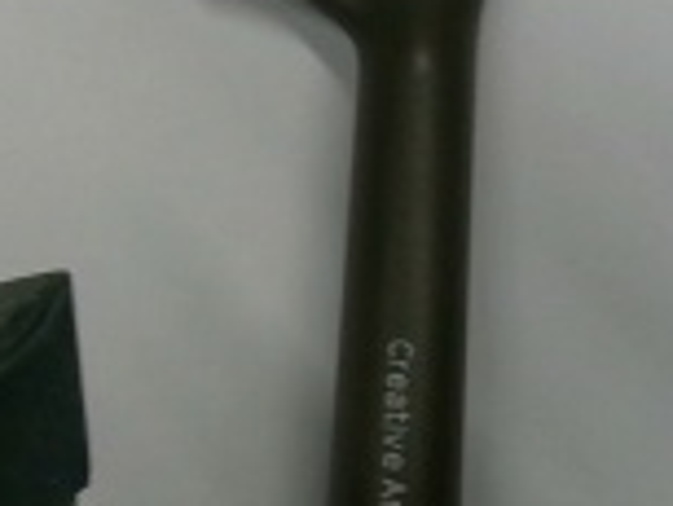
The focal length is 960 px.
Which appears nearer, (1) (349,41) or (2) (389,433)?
(2) (389,433)

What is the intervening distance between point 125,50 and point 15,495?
0.09m

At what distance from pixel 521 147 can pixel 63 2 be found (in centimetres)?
7.7

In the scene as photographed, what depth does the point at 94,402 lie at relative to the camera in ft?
0.47

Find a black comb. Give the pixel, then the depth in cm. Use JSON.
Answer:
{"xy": [398, 279], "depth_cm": 13.1}

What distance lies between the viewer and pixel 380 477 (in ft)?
0.41

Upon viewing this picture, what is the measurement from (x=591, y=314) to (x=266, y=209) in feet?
0.18

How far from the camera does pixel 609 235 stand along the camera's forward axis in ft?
0.51

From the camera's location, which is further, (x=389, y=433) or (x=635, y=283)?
(x=635, y=283)

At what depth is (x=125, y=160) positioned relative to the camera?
0.495 feet

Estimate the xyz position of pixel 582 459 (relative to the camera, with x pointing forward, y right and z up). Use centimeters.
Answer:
(14.8, 3.9, -3.3)

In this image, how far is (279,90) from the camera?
156 mm

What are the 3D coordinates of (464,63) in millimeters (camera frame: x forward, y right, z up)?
(144, 20, 29)

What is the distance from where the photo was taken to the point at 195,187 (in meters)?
0.15

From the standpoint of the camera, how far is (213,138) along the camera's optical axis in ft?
0.50

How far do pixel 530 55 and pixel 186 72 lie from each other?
5.7 cm

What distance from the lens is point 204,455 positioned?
0.14 meters

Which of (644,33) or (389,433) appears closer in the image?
(389,433)
